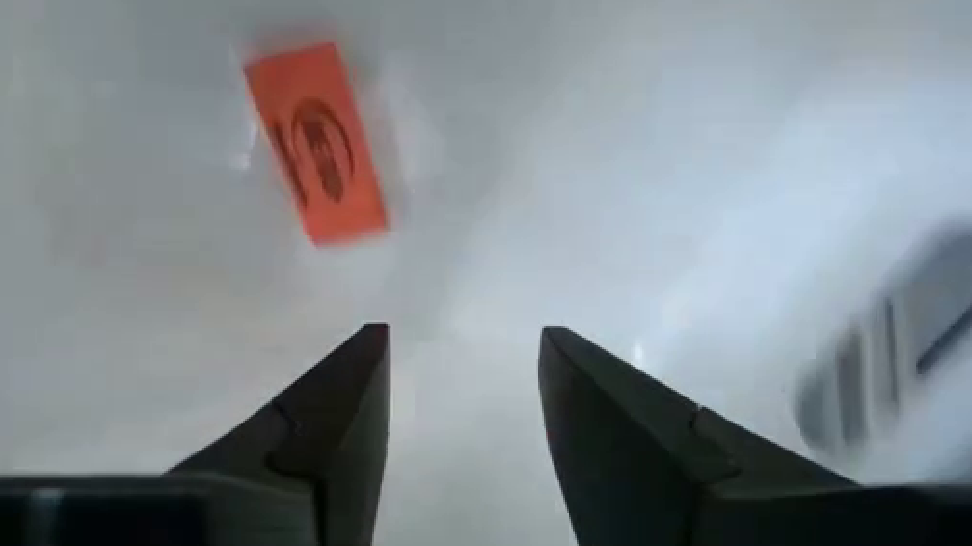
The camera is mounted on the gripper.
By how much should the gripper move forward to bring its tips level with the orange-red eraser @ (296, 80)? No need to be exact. about 4 cm
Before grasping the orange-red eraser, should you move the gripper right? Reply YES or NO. NO
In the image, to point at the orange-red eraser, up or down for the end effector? up
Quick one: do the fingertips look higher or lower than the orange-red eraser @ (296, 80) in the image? lower
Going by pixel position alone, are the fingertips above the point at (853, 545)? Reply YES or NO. YES
